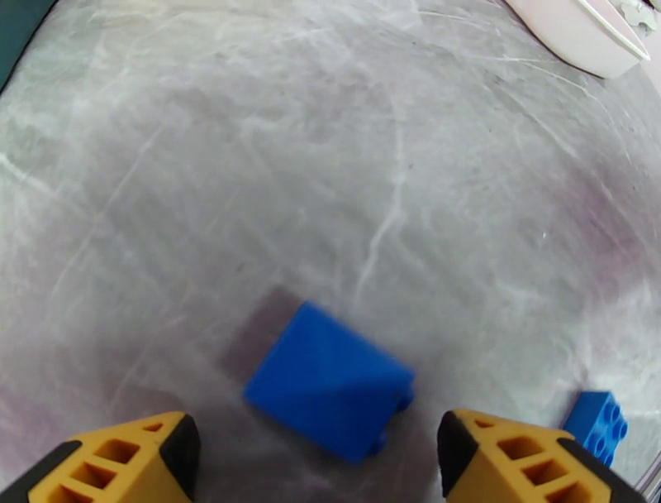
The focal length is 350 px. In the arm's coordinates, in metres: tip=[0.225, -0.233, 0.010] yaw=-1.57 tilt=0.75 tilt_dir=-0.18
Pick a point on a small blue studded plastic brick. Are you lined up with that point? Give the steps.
Small blue studded plastic brick: pixel (331, 386)
Going straight down, the gripper lands at: (329, 429)
Offset right in the picture: about -0.001 m
Offset up in the picture: about 0.013 m
Picture right, in the arm's axes = (cos(yaw), sin(yaw)) = (cos(-1.57), sin(-1.57)) = (0.001, -1.000)
Picture up, in the arm's axes = (-sin(yaw), cos(yaw)) = (1.000, 0.001)
Move = offset right * picture right + offset up * picture up = -0.001 * (0.001, -1.000) + 0.013 * (1.000, 0.001) = (0.013, 0.001) m
Goal = tip + move = (0.225, -0.233) + (0.013, 0.001) = (0.238, -0.232) m
Distance to move = sqrt(0.013^2 + 0.001^2) = 0.013 m
Lined up (within 0.02 m)? 0.013 < 0.02, so yes
